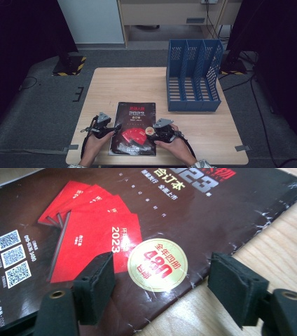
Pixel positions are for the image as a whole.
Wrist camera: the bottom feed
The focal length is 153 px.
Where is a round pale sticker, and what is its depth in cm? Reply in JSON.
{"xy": [158, 265], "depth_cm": 11.0}
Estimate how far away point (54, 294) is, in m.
0.060
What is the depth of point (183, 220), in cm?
13.1
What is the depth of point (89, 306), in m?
0.064
